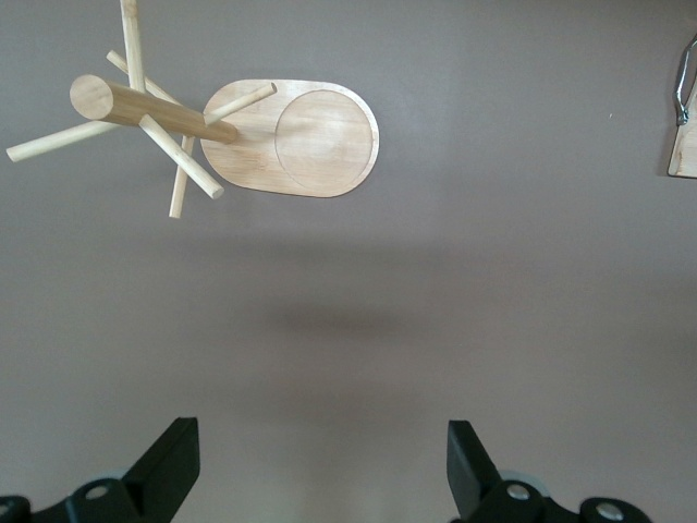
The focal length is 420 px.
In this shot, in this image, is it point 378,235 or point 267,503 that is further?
point 267,503

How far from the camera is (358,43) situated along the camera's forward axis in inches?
19.36

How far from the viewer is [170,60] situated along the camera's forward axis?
0.494 meters

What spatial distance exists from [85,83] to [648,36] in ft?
1.930

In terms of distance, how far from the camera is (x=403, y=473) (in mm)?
636

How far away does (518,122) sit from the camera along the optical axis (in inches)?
20.30

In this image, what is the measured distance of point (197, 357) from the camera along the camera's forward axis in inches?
23.08

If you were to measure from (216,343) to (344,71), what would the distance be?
0.392m

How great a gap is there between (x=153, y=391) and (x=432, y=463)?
0.424 m

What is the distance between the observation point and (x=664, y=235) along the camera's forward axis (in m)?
0.552

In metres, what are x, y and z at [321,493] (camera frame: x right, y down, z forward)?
(-0.046, 0.347, 0.643)

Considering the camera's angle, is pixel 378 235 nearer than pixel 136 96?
No

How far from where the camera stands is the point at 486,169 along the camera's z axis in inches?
20.82

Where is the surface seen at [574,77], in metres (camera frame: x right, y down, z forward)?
(0.268, -0.227, 0.504)

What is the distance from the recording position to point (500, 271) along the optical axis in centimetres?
56.1

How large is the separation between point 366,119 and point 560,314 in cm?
36.9

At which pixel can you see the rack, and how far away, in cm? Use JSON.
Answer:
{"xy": [294, 136], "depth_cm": 51.0}

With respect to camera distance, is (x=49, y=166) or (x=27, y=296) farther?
(x=27, y=296)
